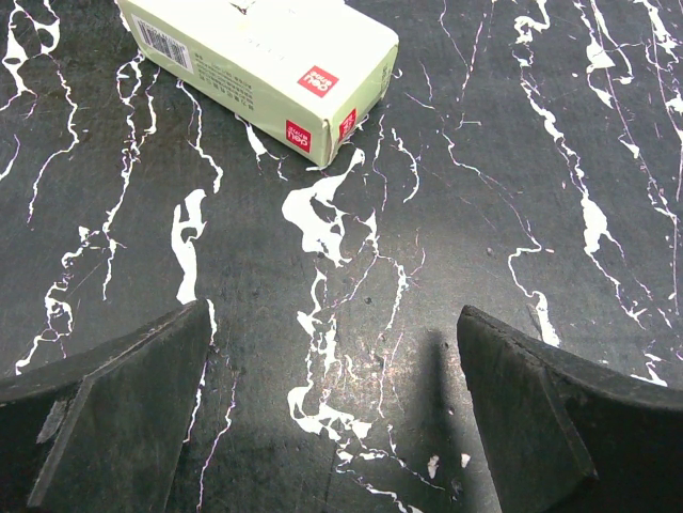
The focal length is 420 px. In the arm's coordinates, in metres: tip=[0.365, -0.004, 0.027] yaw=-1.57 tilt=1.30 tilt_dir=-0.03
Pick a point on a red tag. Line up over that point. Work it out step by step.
Red tag: pixel (316, 80)
Spot straight below the gripper: (326, 322)
Error right in the picture ≈ -0.008 m
Error up in the picture ≈ 0.086 m
Picture right, in the arm's axes = (cos(yaw), sin(yaw)) = (cos(-1.57), sin(-1.57)) = (0.001, -1.000)
Picture up, in the arm's axes = (-sin(yaw), cos(yaw)) = (1.000, 0.001)
Move = error right × picture right + error up × picture up = -0.008 × (0.001, -1.000) + 0.086 × (1.000, 0.001) = (0.086, 0.008) m
Target = tip + move = (0.365, -0.004) + (0.086, 0.008) = (0.451, 0.004) m
Distance to move = √(0.086² + 0.008²) = 0.086 m
Lined up before the move (within 0.02 m)? 0.086 ≥ 0.02, so no
